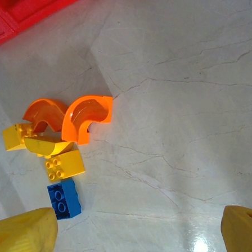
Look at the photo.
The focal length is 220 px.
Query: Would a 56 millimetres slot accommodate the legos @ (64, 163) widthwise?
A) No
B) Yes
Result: B
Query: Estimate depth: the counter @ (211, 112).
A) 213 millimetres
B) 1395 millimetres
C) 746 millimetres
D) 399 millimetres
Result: A
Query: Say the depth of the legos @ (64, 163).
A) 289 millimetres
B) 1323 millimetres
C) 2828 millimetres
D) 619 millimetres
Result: A
